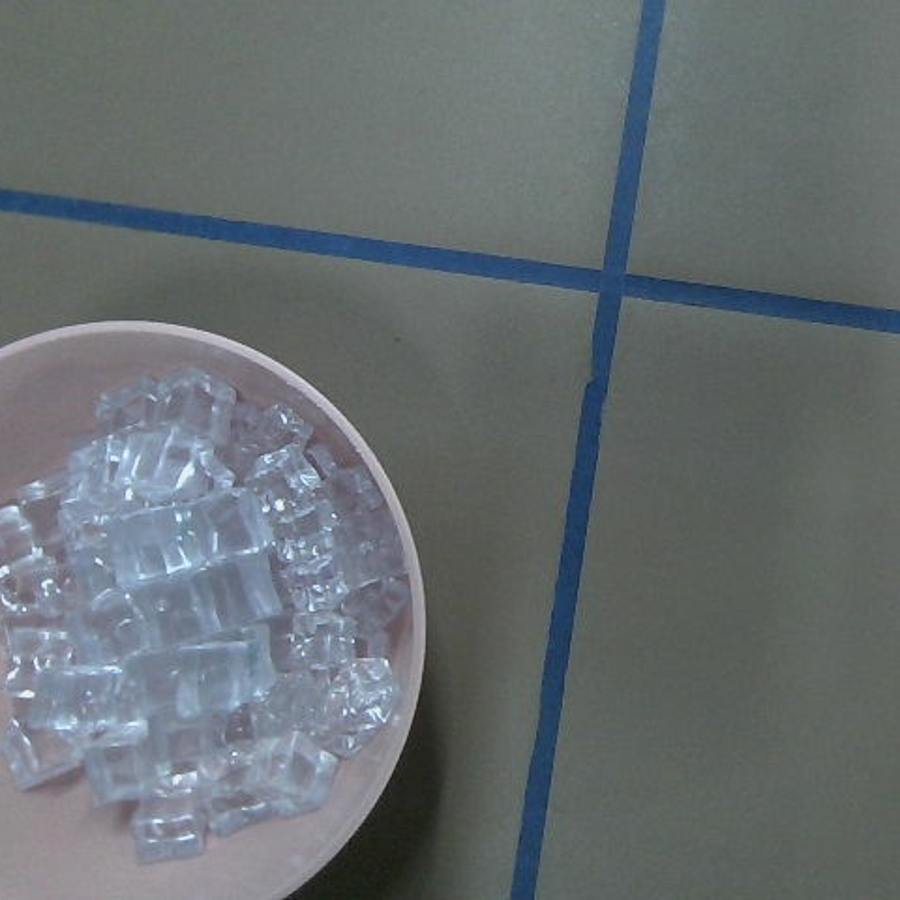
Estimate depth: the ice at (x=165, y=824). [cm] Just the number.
32.3
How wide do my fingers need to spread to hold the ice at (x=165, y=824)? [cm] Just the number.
2.8
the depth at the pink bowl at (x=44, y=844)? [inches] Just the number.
12.5
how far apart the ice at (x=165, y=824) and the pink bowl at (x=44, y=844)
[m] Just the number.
0.044
